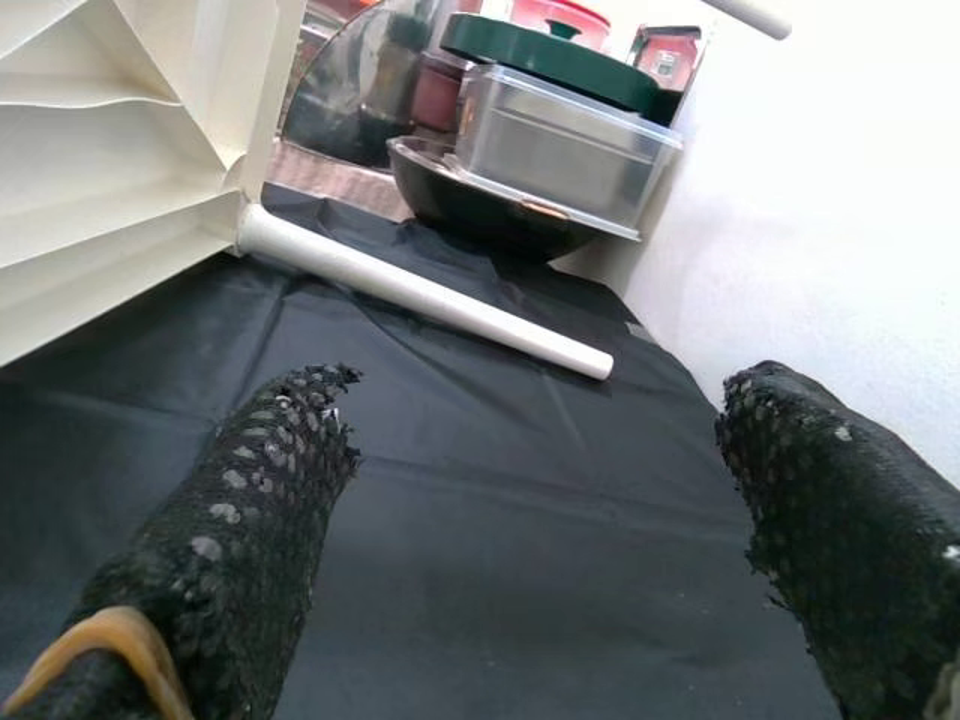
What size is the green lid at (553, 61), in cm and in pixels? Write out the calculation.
Real span: about 30.2 cm
Opposite edges: (447, 27), (656, 94)
Span in the image = sqrt((656 - 447)^2 + (94 - 27)^2) = 219 px
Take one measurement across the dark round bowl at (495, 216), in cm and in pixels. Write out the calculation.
Real span: about 29.2 cm
Opposite edges: (391, 158), (562, 254)
Span in the image = sqrt((562 - 391)^2 + (254 - 158)^2) = 196 px
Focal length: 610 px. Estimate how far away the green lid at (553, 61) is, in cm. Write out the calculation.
Depth = focal length * real span / span in the image = 610 * 30.2 / 219 = 84.1 cm
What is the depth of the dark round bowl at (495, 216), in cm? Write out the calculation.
Depth = focal length * real span / span in the image = 610 * 29.2 / 196 = 90.9 cm
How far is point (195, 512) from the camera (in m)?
0.062
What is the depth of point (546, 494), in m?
0.382
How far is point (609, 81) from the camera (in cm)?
78.1
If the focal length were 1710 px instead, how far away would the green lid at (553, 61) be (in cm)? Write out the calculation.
Depth = focal length * real span / span in the image = 1710 * 30.2 / 219 = 235.8 cm
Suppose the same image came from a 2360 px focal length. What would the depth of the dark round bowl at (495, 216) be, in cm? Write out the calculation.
Depth = focal length * real span / span in the image = 2360 * 29.2 / 196 = 351.6 cm
